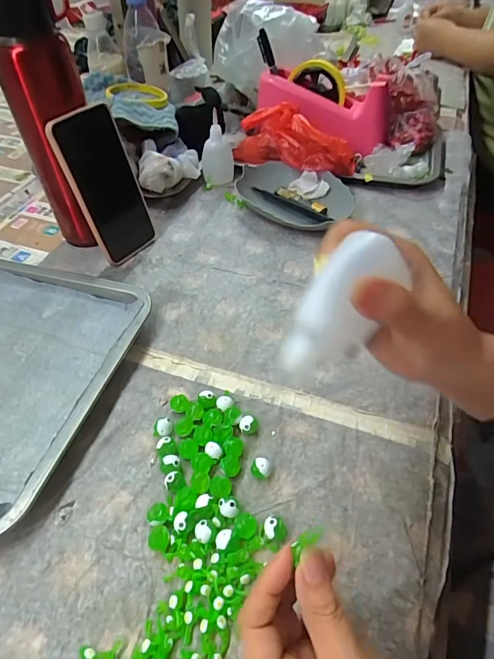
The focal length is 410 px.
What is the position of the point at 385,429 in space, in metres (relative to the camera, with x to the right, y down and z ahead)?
(0.111, 0.081, 0.341)

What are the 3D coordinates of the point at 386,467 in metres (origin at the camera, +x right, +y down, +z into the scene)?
(0.105, 0.105, 0.320)

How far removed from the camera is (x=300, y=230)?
51.9 centimetres

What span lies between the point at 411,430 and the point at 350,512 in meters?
0.087

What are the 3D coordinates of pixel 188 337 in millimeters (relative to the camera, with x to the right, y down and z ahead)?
(-59, 9, 411)

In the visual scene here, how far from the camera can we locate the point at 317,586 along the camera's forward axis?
0.200 m

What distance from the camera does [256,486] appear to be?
1.020ft

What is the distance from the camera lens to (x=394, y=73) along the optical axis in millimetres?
605

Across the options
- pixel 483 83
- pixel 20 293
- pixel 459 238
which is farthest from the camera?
pixel 483 83

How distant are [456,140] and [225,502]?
65.1 centimetres

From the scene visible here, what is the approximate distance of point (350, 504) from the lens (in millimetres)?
301

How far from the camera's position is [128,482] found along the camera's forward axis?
1.029 feet

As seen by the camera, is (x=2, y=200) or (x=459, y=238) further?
(x=2, y=200)

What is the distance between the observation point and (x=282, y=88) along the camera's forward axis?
60.7cm

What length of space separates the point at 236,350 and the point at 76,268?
229 millimetres

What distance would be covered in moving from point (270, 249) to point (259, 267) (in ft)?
0.114

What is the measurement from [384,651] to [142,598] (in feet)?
0.489

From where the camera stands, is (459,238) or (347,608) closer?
(347,608)

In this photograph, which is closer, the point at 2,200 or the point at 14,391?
the point at 14,391

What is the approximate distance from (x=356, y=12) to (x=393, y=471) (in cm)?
127.3

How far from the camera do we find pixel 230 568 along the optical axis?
26.5 centimetres

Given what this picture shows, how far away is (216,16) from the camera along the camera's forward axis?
3.066 ft

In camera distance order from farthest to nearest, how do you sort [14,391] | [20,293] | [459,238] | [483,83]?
[483,83], [459,238], [20,293], [14,391]
